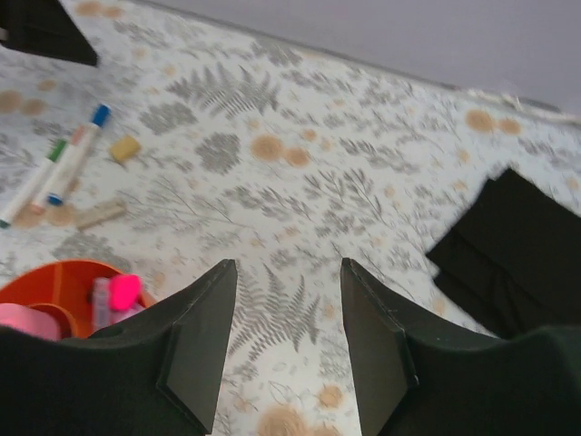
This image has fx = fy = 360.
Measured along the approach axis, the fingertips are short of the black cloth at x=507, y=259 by 13.3cm.
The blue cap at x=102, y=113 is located 41.5cm from the end effector's fingertips.
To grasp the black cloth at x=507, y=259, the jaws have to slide right.
